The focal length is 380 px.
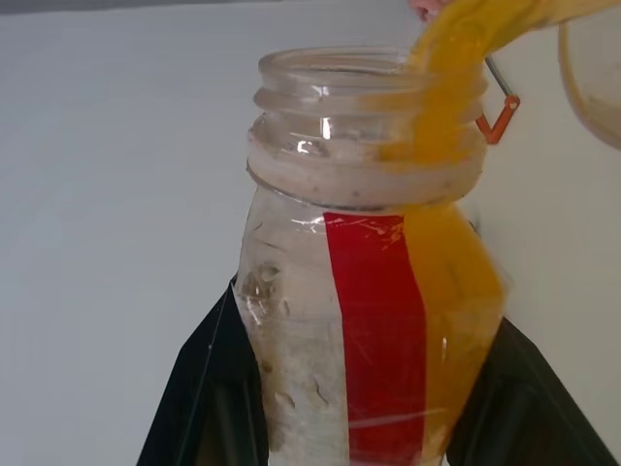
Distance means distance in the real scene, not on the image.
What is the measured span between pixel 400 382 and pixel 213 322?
1.34 inches

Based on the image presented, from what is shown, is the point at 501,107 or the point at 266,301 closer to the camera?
the point at 266,301

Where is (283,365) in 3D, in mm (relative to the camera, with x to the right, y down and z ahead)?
(-4, 23, 67)

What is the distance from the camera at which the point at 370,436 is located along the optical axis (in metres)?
0.066

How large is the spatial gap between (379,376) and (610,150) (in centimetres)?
31.0

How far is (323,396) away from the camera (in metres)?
0.066

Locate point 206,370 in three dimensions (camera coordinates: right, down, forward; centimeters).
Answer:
(-1.6, 2.2, 6.2)

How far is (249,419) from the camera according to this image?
0.210 ft

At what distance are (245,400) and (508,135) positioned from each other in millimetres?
469

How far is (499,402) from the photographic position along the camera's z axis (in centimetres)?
6.3

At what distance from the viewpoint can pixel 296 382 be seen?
0.218 feet

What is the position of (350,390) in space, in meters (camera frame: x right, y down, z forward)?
(0.007, 0.026, 0.064)

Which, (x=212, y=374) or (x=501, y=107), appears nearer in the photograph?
(x=212, y=374)

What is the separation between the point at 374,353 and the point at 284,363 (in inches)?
0.61

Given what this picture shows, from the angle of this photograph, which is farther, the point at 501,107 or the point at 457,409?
the point at 501,107

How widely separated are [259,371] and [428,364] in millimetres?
28

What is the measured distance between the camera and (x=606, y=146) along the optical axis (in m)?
0.279

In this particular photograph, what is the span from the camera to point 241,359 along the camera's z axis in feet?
0.207

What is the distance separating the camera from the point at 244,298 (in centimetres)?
7.1

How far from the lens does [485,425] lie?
6.4cm
